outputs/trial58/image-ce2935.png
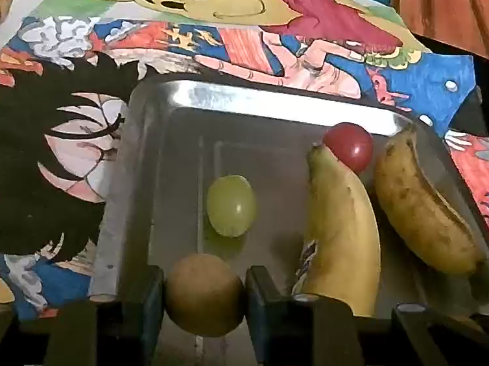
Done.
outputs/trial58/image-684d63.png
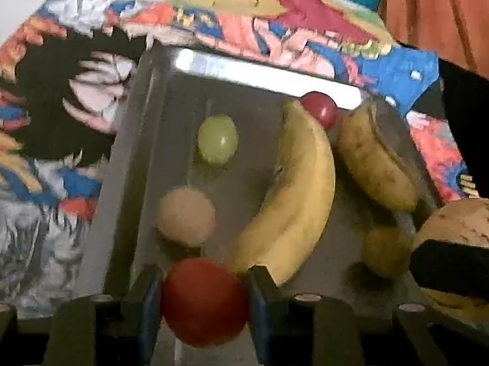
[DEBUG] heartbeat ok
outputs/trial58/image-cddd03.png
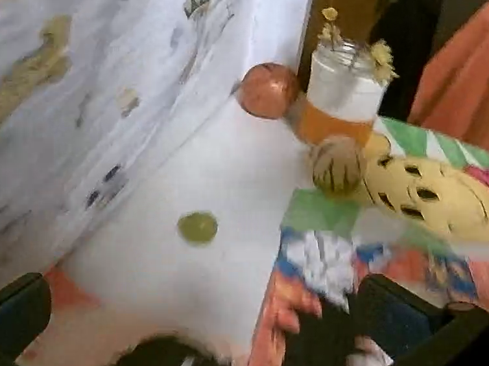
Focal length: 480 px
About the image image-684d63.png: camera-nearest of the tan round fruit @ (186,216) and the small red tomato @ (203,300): the small red tomato
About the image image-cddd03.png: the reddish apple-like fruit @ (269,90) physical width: 6.2 cm
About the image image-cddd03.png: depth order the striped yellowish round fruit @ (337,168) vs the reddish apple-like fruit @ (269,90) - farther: the reddish apple-like fruit
